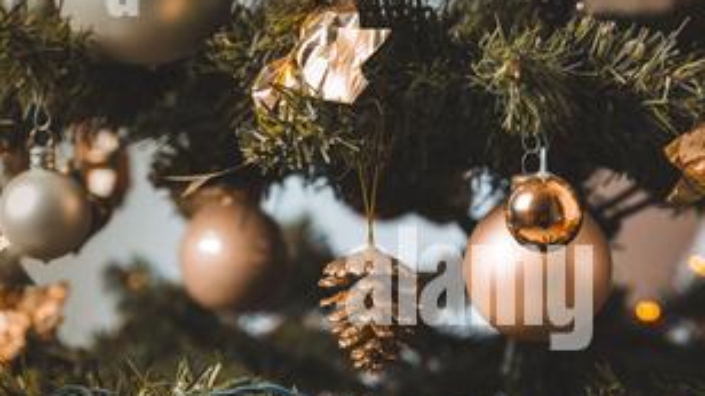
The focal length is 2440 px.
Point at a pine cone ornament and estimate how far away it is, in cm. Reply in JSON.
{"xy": [369, 305], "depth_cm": 99.9}
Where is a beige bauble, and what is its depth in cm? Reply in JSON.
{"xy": [534, 278], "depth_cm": 99.0}
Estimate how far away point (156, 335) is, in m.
1.293
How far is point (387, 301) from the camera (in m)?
1.000
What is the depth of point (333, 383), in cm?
126.2
